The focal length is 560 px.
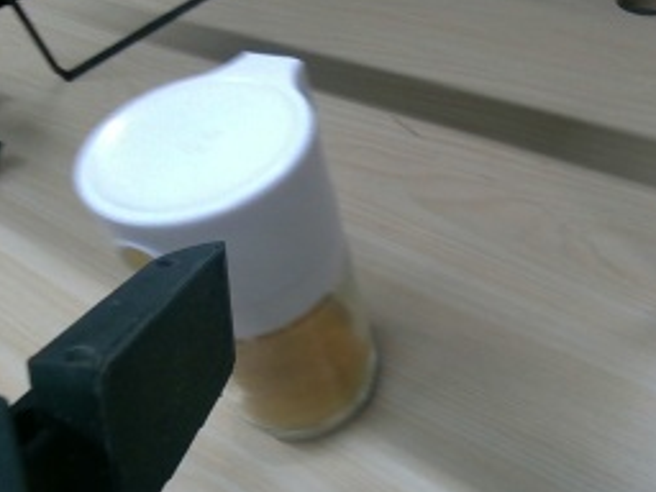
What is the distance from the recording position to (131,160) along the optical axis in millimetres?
136

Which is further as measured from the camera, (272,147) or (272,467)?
(272,467)

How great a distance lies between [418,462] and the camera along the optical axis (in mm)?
194

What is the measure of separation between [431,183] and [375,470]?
151 millimetres

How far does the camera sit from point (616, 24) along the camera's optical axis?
367mm

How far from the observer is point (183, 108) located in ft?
0.47

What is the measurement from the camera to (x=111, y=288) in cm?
28.5

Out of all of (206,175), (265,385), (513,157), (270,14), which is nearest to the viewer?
(206,175)

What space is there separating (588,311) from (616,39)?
234 millimetres

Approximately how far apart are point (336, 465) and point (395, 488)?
0.075 ft

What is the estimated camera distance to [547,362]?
20.8 centimetres

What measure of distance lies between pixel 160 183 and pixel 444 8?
0.36 metres

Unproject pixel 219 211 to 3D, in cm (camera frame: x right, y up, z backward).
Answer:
(-2.2, 0.7, -11.9)

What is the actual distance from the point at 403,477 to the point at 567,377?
0.236ft

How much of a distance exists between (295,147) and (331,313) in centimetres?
5.5

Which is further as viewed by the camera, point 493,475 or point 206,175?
point 493,475

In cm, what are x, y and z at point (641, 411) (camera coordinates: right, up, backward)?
(11.3, -6.0, -18.7)

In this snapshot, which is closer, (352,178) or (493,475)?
(493,475)

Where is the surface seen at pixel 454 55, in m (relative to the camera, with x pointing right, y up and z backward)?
(0.088, 0.132, -0.374)

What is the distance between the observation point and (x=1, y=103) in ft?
1.41

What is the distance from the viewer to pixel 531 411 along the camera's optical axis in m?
0.20

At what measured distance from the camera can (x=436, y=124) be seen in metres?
0.32

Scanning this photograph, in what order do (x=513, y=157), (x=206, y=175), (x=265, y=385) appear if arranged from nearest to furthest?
(x=206, y=175) → (x=265, y=385) → (x=513, y=157)
